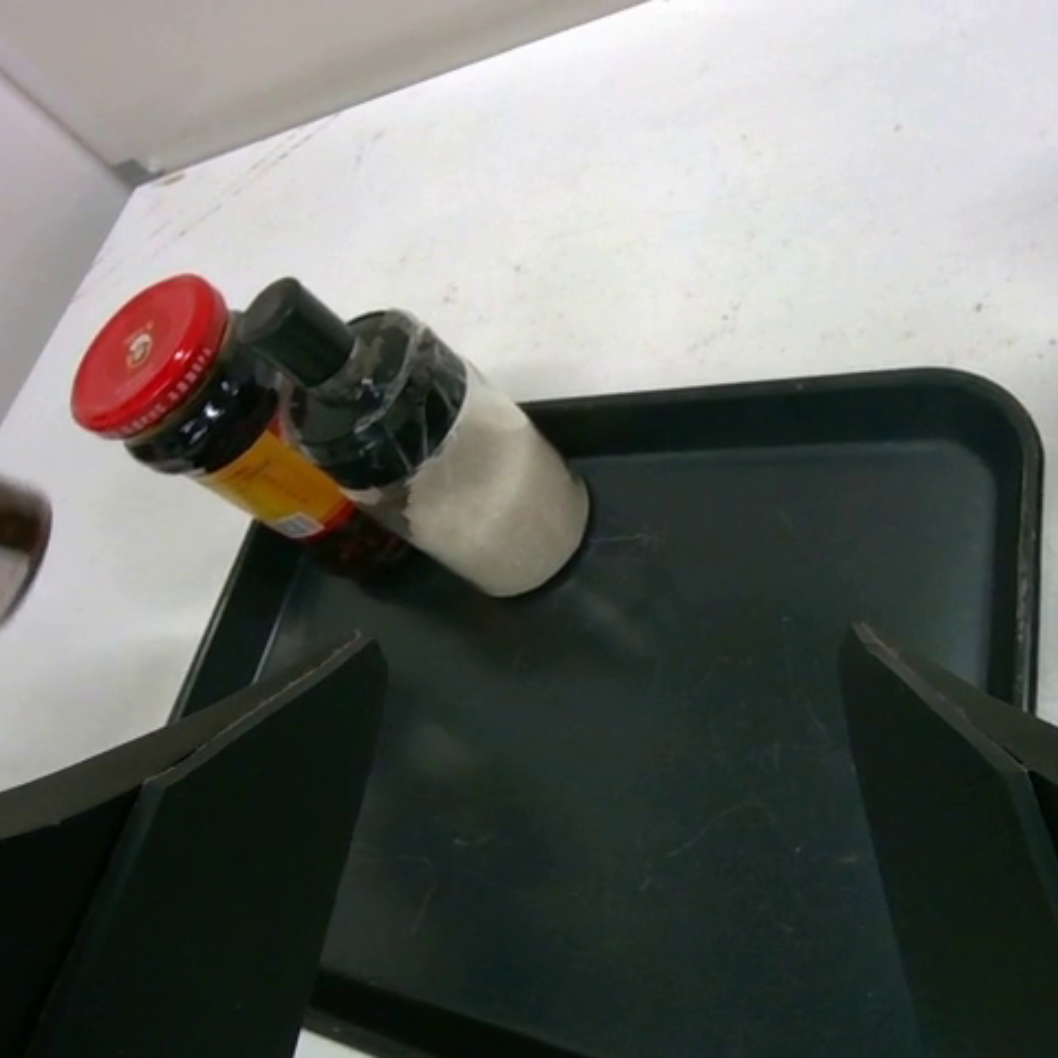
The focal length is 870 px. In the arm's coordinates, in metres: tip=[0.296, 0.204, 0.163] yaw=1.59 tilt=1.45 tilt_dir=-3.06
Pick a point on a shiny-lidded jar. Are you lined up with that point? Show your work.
Shiny-lidded jar: pixel (166, 384)
Spot straight below the gripper: (836, 829)
Error right in the picture ≈ -0.166 m
Error up in the picture ≈ 0.128 m
Picture right, in the arm's axes = (cos(yaw), sin(yaw)) = (cos(1.59), sin(1.59)) = (-0.019, 1.000)
Picture up, in the arm's axes = (-sin(yaw), cos(yaw)) = (-1.000, -0.019)
Move = error right × picture right + error up × picture up = -0.166 × (-0.019, 1.000) + 0.128 × (-1.000, -0.019) = (-0.125, -0.168) m
Target = tip + move = (0.296, 0.204) + (-0.125, -0.168) = (0.171, 0.036) m
Length of the move = √((-0.125)² + (-0.168)²) = 0.209 m
Lined up (within 0.02 m)? 0.209 ≥ 0.02, so no
